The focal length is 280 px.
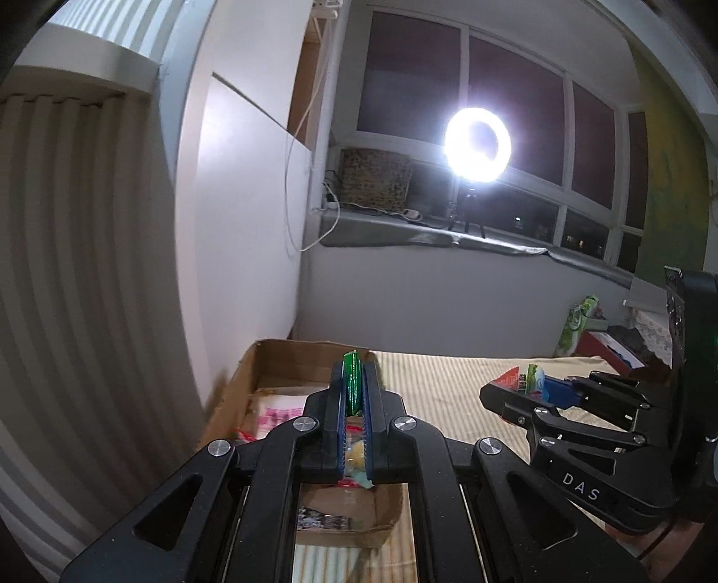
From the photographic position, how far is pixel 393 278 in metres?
0.873

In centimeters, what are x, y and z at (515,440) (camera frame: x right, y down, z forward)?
(22.3, 19.6, 29.6)

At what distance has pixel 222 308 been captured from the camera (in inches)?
12.15

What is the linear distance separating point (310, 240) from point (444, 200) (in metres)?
0.989

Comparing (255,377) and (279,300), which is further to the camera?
(279,300)

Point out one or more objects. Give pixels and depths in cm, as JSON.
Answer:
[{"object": "thin green packet", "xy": [352, 381], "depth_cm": 10.9}, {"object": "cardboard box", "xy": [269, 359], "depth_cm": 37.5}]

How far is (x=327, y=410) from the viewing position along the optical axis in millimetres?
87

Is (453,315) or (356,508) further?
(453,315)

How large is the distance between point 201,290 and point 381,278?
674 millimetres

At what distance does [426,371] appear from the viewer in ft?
1.455

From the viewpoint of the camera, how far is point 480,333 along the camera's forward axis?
3.097 ft

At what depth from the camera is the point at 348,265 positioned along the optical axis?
86.0 centimetres

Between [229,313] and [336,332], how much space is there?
0.628m

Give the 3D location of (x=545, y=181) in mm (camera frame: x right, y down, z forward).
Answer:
(1292, -784, 1413)

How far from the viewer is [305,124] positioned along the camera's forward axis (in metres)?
0.685

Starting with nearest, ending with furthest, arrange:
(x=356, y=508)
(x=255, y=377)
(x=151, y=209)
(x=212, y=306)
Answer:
1. (x=151, y=209)
2. (x=356, y=508)
3. (x=212, y=306)
4. (x=255, y=377)

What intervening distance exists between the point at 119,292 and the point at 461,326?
0.963 meters

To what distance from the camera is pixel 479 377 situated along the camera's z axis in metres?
0.434
